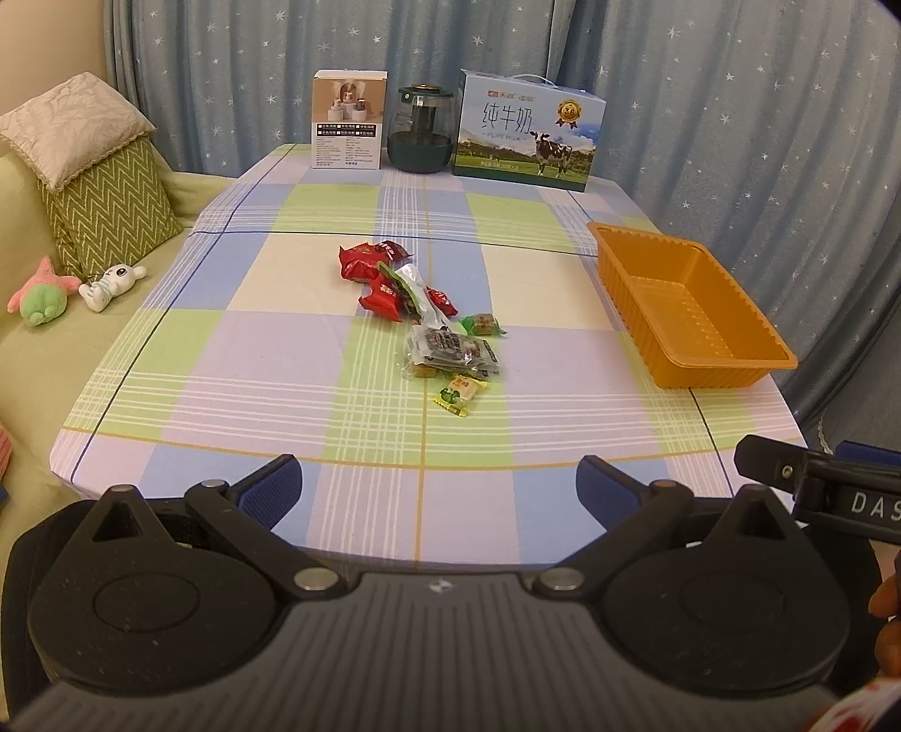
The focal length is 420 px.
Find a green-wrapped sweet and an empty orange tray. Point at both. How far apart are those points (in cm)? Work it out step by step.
Green-wrapped sweet: at (480, 324), depth: about 40.7 cm
Empty orange tray: at (716, 372), depth: about 35.1 cm
Gap in the image plane: about 23.7 cm
Depth gap = 40.7 - 35.1 = 5.6 cm
Total distance = sqrt(gap in the image plane^2 + depth gap^2) = sqrt(23.7^2 + 5.6^2) = 24.4 cm
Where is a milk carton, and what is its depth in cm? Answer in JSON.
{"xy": [530, 133], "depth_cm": 64.5}
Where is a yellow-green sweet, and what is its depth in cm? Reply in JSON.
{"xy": [460, 393], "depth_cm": 34.2}
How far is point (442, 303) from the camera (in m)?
0.41
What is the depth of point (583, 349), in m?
0.42
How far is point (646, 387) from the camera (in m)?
0.39
